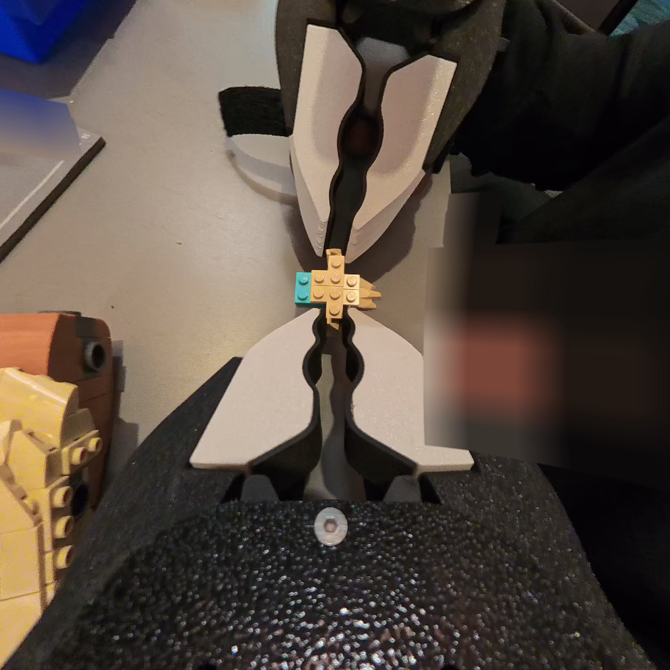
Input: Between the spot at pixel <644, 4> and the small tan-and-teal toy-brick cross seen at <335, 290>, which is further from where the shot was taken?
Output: spot at pixel <644, 4>
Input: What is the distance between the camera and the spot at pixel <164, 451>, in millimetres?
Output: 65
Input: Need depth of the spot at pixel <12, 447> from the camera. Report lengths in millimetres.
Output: 73
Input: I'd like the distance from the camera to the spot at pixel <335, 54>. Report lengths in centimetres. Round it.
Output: 12
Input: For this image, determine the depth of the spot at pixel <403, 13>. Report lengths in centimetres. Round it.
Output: 11
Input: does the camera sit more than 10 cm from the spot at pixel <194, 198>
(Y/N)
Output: Y
